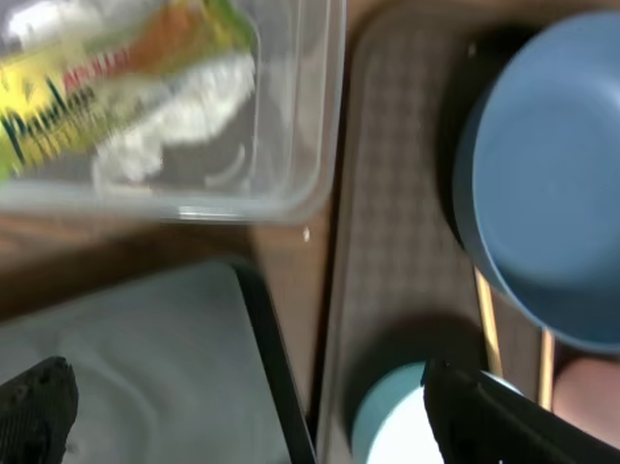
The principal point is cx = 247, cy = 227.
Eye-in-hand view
Measured from the gripper fingertips, where does the yellow-green snack wrapper sit? Use centimeters and the camera axes x right, y down, z forward, and give x, y, z.
[-8.2, -8.6, 8.1]
